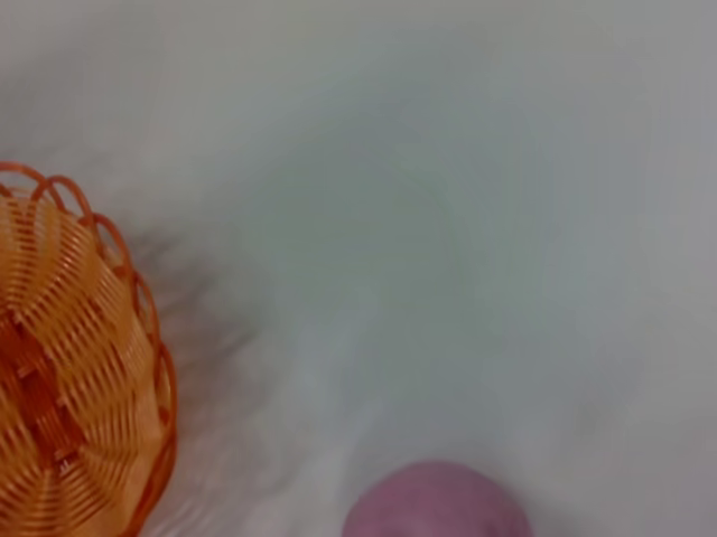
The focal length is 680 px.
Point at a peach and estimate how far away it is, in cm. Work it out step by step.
Position in the image: (436, 503)
Opposite edges: (359, 498), (514, 498)
Size in the image = 514 - 359 = 155 px
Real size ≈ 5.6 cm
Distance = focal length × real size / size in the image = 680 × 5.6 / 155 = 24.6 cm
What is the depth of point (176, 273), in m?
0.300
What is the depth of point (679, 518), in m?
0.242
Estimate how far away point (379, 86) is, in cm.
33.9
